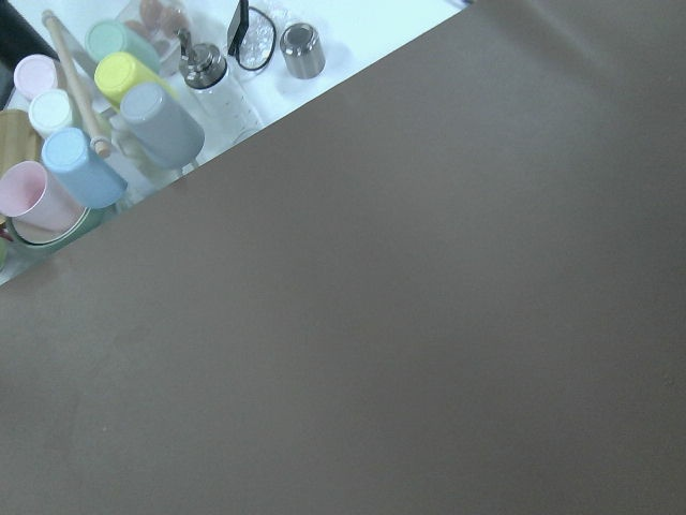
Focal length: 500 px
- depth of the spot at (634, 230): 47.1 centimetres
- deeper of the spot at (66, 178) and the spot at (555, 384): the spot at (66, 178)
- d(the spot at (555, 384), the spot at (182, 263)): 39.0 centimetres
